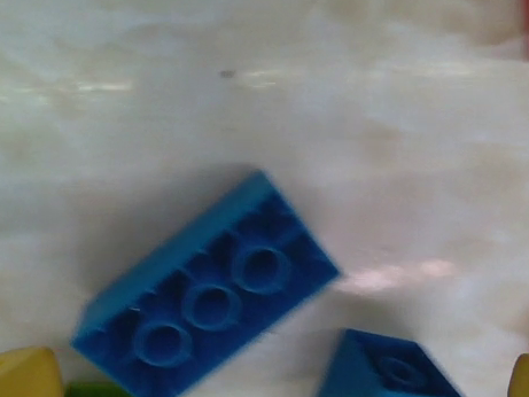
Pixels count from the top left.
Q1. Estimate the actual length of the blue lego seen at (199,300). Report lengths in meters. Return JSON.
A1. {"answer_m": 0.064}

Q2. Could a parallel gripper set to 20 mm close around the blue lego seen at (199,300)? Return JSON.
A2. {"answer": false}

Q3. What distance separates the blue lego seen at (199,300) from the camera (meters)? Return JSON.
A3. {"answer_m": 0.120}

